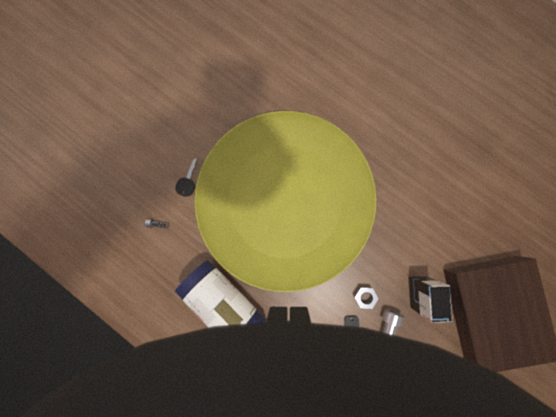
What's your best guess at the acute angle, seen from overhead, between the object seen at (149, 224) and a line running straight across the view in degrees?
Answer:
7
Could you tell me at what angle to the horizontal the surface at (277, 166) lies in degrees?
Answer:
0
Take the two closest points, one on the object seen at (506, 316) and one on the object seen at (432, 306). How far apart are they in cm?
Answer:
2
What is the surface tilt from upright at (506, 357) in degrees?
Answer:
90
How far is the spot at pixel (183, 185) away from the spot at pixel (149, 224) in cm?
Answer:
7
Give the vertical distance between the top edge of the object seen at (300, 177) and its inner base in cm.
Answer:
2
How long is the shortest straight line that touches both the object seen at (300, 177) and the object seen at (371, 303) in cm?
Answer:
4
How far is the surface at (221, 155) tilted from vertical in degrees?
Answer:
60
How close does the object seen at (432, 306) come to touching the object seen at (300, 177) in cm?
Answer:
8
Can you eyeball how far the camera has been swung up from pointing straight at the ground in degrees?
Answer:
4
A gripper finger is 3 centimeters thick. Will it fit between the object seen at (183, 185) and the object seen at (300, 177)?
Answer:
No
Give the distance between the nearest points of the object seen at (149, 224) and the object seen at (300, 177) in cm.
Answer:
5
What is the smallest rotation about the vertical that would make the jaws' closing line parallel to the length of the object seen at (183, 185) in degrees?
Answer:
69
